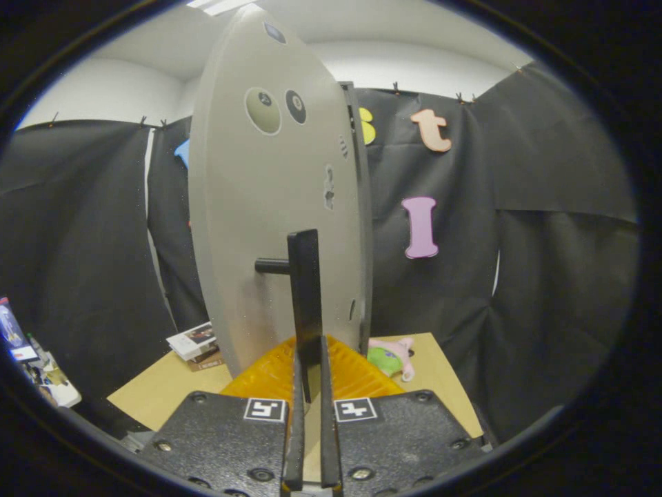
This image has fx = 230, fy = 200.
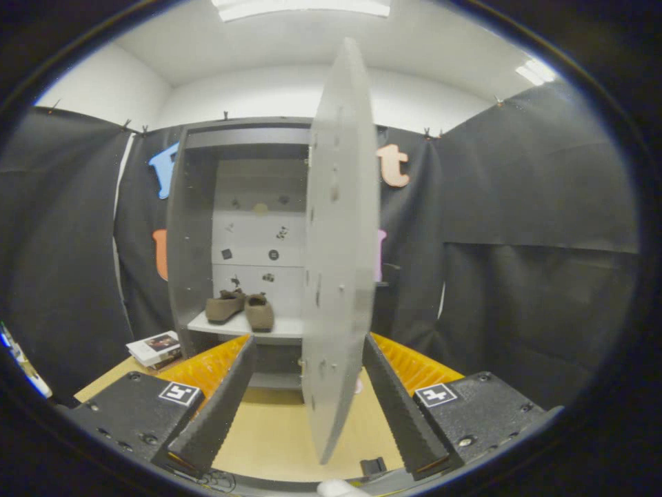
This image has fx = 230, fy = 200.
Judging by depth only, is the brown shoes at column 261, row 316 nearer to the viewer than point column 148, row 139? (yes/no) Yes
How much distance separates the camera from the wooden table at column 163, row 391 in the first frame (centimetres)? Around 44.7 cm.
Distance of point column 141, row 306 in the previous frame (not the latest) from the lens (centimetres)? Maybe 84.2 cm.
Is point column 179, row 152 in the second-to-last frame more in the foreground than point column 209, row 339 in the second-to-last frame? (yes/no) No
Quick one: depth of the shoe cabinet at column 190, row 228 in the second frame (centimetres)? Depth: 56.9 cm.
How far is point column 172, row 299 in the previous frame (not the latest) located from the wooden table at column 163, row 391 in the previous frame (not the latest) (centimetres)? They're about 68.9 cm apart.
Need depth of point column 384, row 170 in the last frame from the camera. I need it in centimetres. Roughly 113.7 cm.
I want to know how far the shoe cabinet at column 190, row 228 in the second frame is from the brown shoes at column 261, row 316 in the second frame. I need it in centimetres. It comes to 36.0 cm.
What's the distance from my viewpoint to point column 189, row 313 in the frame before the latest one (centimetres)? Maybe 100.5 cm.
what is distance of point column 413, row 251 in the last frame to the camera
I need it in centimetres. 118.2 cm, roughly.
